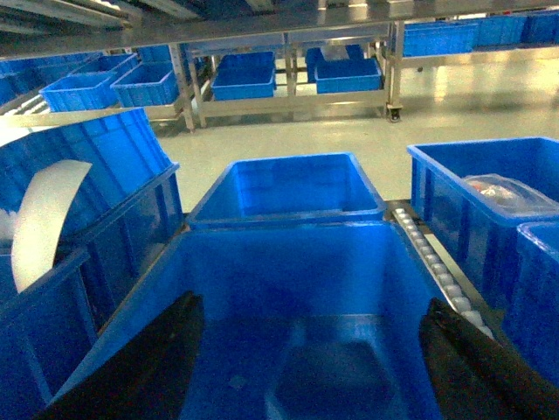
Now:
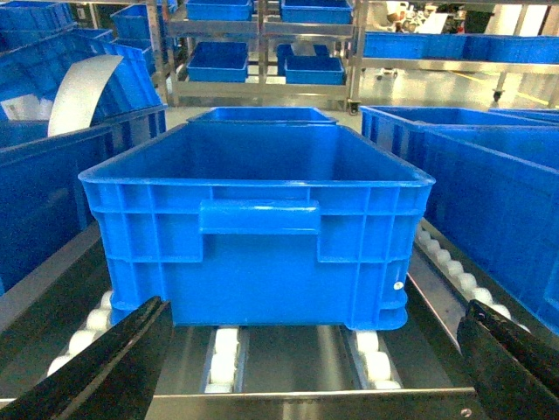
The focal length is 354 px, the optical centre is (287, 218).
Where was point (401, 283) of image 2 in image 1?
out of view
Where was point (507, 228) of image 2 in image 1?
out of view
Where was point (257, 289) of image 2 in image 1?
out of view
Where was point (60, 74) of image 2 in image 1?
[25, 183]
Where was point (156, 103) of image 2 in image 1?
[164, 168]
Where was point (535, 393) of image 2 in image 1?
on the gripper
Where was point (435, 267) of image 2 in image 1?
out of view
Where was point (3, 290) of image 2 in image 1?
out of view
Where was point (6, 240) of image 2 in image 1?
out of view
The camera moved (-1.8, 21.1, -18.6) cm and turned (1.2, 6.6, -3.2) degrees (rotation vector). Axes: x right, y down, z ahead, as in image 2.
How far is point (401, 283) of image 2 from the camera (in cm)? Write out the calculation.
Same point in image 1: out of view, so can't triangulate
Depth ≈ 35.6 cm
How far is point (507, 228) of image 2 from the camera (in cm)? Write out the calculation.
Same point in image 1: out of view, so can't triangulate
Depth ≈ 44.3 cm
